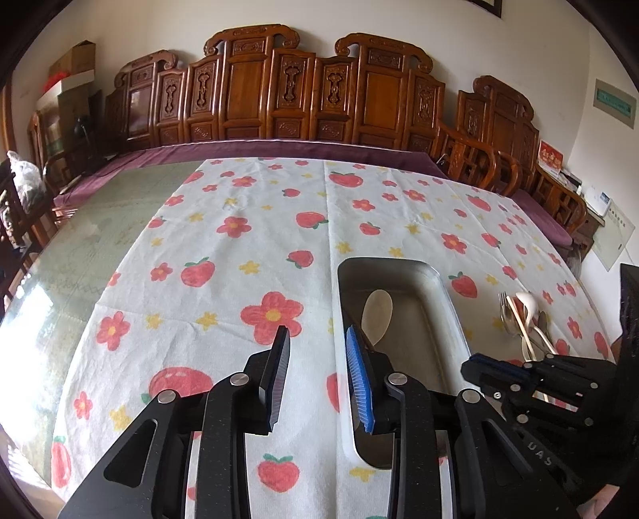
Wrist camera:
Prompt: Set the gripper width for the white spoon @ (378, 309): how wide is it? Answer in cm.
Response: 3.2 centimeters

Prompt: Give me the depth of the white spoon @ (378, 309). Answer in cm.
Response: 26.0 centimeters

